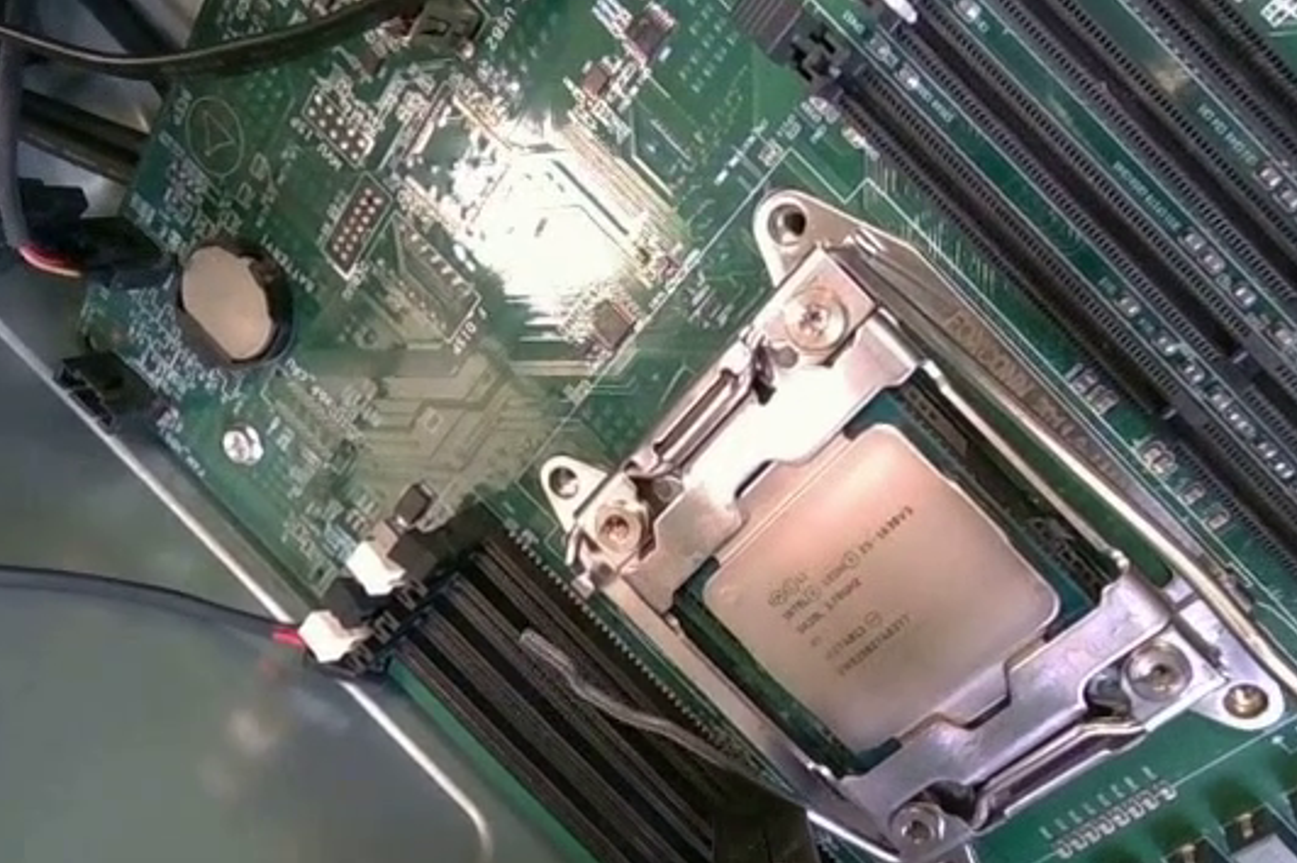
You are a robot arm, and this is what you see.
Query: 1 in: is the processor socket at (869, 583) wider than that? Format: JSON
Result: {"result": true}
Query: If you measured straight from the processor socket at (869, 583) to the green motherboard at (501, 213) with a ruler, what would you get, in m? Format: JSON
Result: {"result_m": 0.083}
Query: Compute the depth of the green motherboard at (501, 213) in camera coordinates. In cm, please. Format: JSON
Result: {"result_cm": 15.3}
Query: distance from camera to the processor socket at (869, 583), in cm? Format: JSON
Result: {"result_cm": 14.5}
